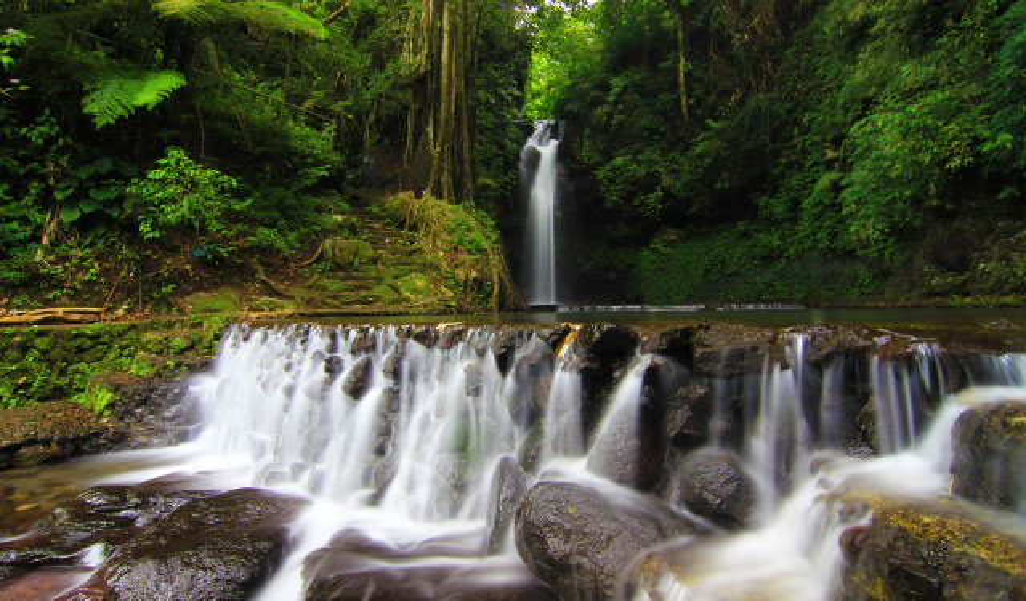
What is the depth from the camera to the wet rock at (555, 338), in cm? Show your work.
Edges: (547, 345), (572, 325)
True size parallel to the image plane ≈ 28.4 cm
Size in pixels = √((572 - 547)² + (345 - 325)²) = 32 px
Focal length ≈ 520 px
Depth = focal length · true size / size in pixels = 520 · 28.4 / 32 = 461.5 cm
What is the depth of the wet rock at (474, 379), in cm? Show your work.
Edges: (473, 361), (473, 397)
True size parallel to the image plane ≈ 34.4 cm
Size in pixels = 397 - 361 = 36 px
Depth = focal length · true size / size in pixels = 520 · 34.4 / 36 = 496.9 cm
